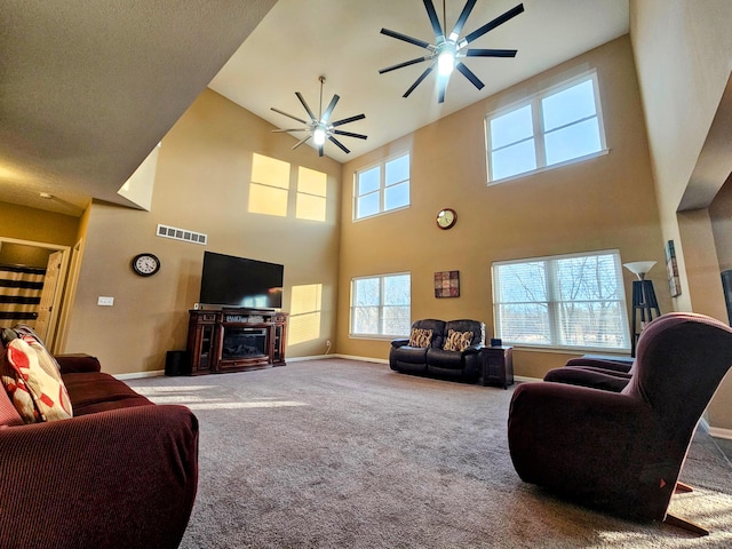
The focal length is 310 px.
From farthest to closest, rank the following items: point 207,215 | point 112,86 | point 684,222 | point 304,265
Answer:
point 304,265
point 207,215
point 684,222
point 112,86

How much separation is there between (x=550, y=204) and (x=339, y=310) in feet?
16.8

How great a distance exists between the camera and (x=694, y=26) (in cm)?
201

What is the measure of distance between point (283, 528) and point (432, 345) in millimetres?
4445

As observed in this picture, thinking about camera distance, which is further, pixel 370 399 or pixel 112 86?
pixel 370 399

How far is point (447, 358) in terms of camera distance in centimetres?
486

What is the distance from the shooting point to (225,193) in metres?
6.24

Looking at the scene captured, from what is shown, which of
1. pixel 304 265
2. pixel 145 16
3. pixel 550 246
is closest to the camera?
pixel 145 16

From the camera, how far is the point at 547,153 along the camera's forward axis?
5.28 metres

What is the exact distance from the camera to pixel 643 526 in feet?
4.69

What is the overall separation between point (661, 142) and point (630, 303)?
205 centimetres

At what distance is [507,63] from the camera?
17.1 feet

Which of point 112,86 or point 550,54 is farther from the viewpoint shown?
point 550,54

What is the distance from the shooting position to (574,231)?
4.77 m

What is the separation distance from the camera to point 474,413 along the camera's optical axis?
316cm

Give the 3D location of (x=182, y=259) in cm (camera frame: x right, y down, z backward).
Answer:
(-331, -28, -555)

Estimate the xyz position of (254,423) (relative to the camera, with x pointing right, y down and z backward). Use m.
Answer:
(-1.00, 1.34, -2.76)

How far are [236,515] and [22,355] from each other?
1128 millimetres

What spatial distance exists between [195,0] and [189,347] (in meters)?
4.81

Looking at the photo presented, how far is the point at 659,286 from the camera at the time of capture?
408 cm

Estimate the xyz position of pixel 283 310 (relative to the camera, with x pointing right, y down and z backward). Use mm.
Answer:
(-1851, 804, -6875)

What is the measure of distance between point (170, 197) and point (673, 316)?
6.59m

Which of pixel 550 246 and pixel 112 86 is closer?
pixel 112 86
